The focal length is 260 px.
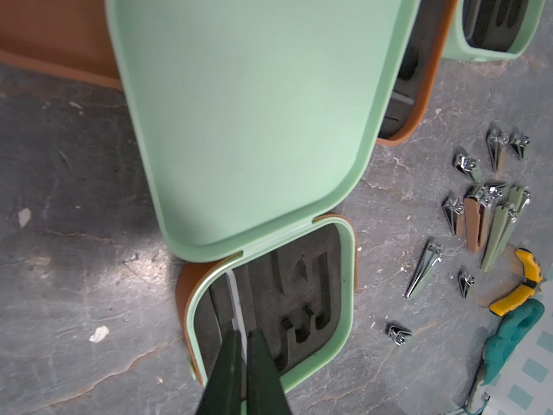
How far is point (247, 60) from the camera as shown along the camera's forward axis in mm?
72

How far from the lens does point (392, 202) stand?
0.209 metres

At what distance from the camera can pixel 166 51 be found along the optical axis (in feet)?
0.198

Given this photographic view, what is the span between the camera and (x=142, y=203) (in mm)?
105

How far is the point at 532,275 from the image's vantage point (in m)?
0.461

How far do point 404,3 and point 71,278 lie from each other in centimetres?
15.9

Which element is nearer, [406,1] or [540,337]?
[406,1]

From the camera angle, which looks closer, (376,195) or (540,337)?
(376,195)

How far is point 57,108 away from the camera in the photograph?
0.260 feet

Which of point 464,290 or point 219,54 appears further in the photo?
point 464,290

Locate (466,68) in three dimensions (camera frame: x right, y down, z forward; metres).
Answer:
(0.140, -0.098, 0.214)

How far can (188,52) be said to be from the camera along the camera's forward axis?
63mm

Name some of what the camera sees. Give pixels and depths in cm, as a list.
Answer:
- thin pale strip (234, 295): 13.0 cm

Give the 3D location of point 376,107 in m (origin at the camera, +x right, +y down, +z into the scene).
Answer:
(0.041, -0.040, 0.115)

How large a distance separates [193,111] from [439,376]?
481 millimetres

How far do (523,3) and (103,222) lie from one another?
298mm

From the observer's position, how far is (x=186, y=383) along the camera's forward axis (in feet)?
0.489

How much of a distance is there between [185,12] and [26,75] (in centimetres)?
6.0
